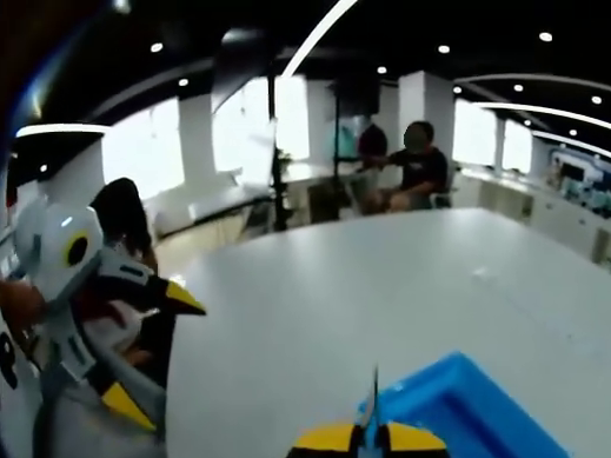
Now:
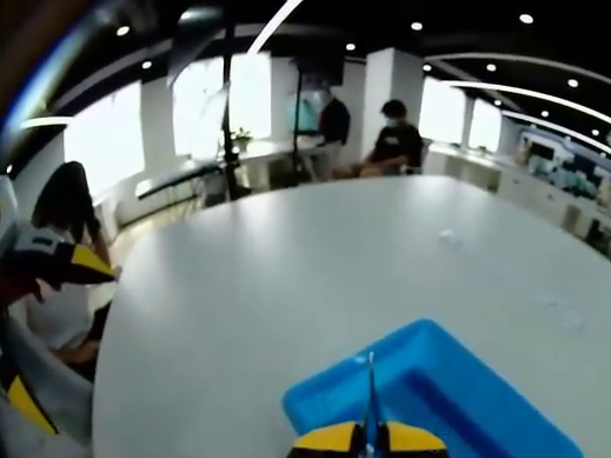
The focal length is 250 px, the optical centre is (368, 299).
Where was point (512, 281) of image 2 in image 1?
[533, 316]
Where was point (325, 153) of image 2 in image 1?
[364, 179]
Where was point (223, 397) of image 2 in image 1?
[293, 405]
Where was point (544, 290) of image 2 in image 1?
[562, 323]
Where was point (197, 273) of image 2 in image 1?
[259, 300]
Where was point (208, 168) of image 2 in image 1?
[261, 199]
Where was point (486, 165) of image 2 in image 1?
[520, 190]
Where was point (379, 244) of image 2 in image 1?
[420, 281]
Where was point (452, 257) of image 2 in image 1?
[482, 294]
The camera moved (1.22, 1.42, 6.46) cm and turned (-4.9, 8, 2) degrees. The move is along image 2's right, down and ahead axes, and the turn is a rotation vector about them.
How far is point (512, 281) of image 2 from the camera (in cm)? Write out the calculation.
Same point in image 1: (533, 316)
Lens distortion: too large to triangulate
Estimated depth ≈ 33.9 cm
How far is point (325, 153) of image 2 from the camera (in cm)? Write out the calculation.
Same point in image 1: (364, 179)
Lens distortion: too large to triangulate
Estimated depth ≈ 182.2 cm
